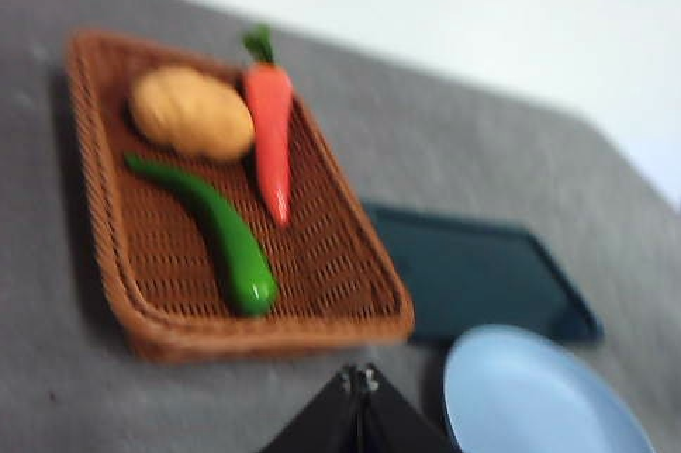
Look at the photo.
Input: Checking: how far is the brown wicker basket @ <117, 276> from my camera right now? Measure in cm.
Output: 32.2 centimetres
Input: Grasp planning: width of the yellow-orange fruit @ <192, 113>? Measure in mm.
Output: 64 millimetres
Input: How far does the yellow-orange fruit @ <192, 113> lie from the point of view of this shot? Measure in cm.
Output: 46.7 centimetres
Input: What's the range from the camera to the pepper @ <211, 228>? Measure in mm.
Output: 430 millimetres
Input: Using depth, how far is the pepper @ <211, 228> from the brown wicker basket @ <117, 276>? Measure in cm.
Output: 11.3 centimetres
